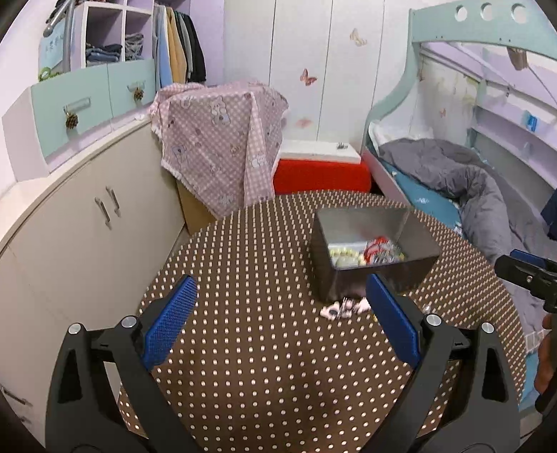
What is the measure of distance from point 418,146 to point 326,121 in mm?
710

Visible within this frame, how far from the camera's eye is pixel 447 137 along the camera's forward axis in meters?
1.43

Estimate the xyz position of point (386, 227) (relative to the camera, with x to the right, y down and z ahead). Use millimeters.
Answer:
(154, 2, 289)

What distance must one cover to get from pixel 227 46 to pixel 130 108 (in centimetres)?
89.5

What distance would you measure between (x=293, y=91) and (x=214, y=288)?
153.5cm

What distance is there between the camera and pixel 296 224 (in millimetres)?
340

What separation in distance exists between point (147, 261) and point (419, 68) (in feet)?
7.19

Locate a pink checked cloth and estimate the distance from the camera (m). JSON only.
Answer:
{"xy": [223, 144], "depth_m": 0.901}

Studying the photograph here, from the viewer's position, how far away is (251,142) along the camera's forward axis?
86.3 centimetres

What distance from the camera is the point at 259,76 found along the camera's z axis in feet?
4.23

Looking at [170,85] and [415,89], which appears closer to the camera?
[170,85]

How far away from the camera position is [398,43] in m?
1.02

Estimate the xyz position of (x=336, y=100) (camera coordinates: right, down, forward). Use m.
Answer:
(0.428, -0.917, 1.390)

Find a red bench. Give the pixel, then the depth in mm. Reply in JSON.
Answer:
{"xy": [319, 172], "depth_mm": 1407}

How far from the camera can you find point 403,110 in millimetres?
1364

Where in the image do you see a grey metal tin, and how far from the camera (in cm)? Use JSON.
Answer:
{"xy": [416, 244], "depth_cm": 25.4}

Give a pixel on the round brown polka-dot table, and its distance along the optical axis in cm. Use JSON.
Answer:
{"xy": [244, 351], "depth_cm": 18.9}

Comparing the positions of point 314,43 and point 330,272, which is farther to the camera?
point 314,43

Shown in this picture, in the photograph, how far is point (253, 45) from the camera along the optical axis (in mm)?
1131

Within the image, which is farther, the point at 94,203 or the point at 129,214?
the point at 129,214

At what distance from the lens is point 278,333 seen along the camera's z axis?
207 millimetres
